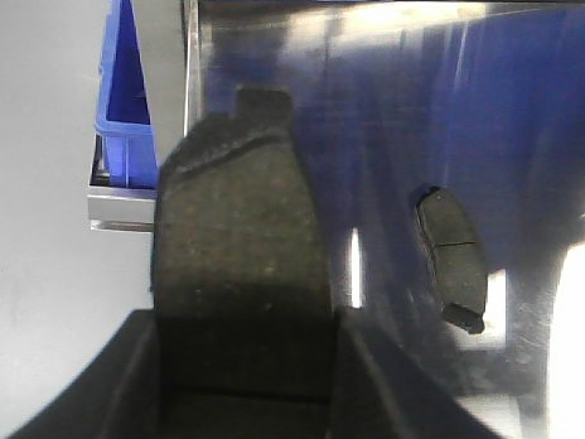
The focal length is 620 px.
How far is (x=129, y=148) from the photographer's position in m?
0.886

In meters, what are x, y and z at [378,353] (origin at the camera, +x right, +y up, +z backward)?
(0.013, -0.021, -0.099)

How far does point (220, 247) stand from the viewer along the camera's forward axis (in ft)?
0.361

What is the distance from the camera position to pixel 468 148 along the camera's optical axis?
0.516m

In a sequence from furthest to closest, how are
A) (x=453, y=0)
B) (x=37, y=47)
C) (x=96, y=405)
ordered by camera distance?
(x=37, y=47) → (x=453, y=0) → (x=96, y=405)

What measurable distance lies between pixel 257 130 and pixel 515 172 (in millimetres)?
432

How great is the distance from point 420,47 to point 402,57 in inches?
0.87

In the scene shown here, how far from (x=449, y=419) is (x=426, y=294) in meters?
0.369

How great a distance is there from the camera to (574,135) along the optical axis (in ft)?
1.748

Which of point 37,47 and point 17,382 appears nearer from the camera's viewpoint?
point 17,382

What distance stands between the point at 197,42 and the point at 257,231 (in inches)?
18.91

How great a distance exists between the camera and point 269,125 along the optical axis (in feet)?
0.383

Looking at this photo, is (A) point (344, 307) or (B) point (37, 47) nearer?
(A) point (344, 307)

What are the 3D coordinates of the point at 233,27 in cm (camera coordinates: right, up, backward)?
(-5.5, 18.0, -56.8)

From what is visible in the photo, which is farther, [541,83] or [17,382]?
[17,382]

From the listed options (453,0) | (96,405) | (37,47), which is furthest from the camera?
(37,47)

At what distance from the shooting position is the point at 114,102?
879 millimetres

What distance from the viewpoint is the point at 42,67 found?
1536mm

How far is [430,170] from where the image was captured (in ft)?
1.640

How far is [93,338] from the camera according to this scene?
1190mm

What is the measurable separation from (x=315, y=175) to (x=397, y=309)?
123 millimetres

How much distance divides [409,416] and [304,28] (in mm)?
534

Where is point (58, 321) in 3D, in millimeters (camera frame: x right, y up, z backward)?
(-461, -201, -1200)
